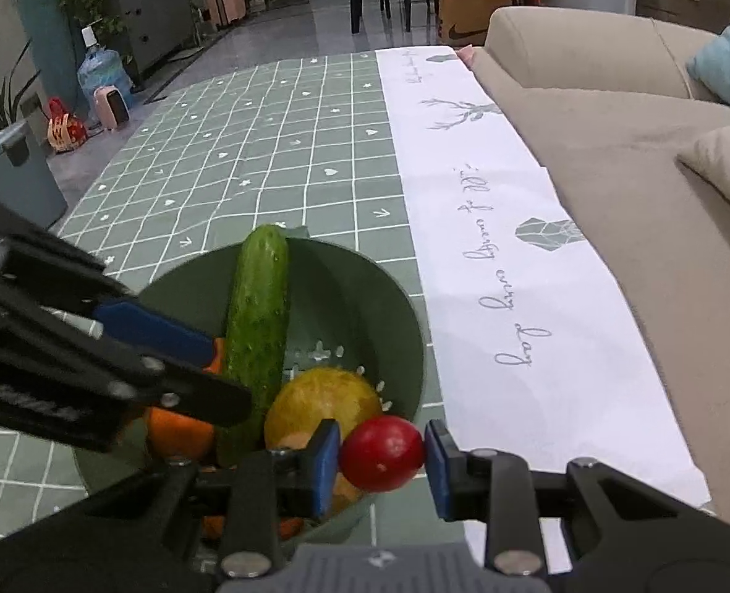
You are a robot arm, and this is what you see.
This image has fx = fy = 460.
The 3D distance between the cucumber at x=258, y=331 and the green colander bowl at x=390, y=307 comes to 0.074 metres.
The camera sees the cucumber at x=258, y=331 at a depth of 0.249 metres.
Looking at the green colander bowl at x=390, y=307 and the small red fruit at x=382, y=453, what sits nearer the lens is the small red fruit.
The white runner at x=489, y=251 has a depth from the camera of 0.375 metres.
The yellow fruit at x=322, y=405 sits 0.220 metres from the camera.
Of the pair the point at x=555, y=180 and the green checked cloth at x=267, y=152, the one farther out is the green checked cloth at x=267, y=152.
